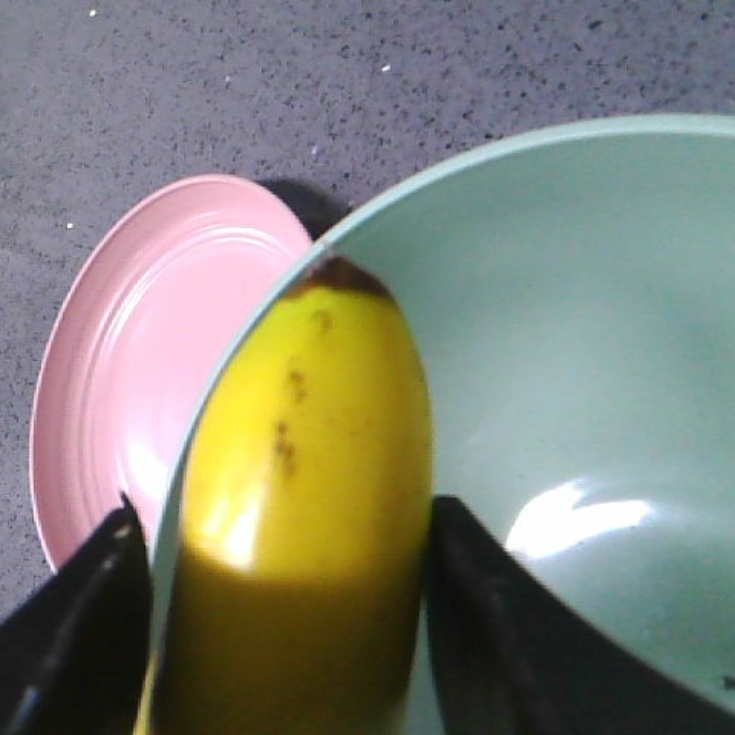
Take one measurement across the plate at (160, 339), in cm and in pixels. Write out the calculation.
Real span ≈ 19.6 cm
Opposite edges: (41, 542), (238, 177)
Apparent span = sqrt((238 - 41)^2 + (542 - 177)^2) = 415 px
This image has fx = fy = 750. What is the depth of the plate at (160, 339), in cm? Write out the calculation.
Depth = focal length * real span / apparent span = 750 * 19.6 / 415 = 35.4 cm
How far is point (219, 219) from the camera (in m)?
0.34
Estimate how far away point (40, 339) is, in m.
0.46
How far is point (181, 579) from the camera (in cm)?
10.0
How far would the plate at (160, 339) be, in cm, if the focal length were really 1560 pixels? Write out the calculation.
Depth = focal length * real span / apparent span = 1560 * 19.6 / 415 = 73.7 cm
